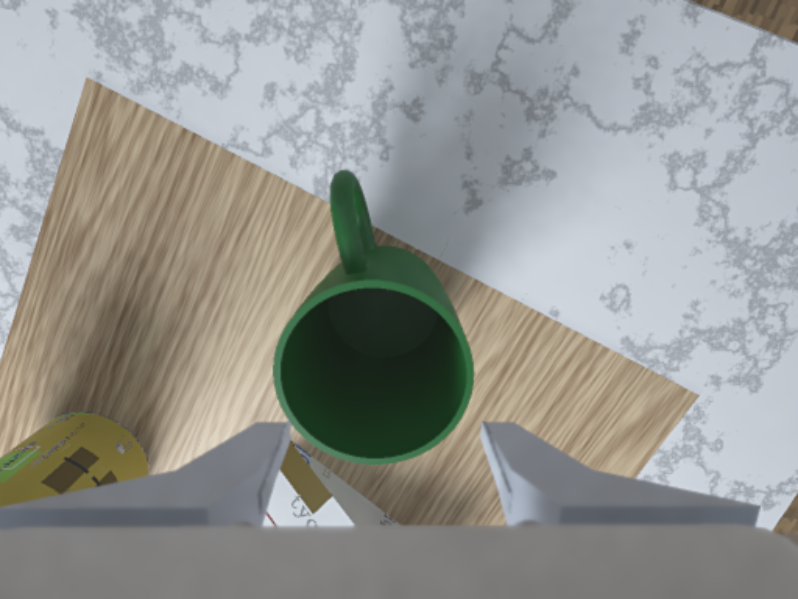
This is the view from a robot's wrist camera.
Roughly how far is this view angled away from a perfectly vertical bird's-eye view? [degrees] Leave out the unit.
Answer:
16
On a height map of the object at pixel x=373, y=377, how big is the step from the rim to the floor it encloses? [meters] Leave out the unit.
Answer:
0.096
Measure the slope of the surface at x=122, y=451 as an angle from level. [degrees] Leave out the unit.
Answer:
90
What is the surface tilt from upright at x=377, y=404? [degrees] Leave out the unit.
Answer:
2
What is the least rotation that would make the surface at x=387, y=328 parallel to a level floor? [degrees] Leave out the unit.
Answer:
0
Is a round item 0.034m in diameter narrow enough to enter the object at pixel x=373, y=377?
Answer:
Yes.
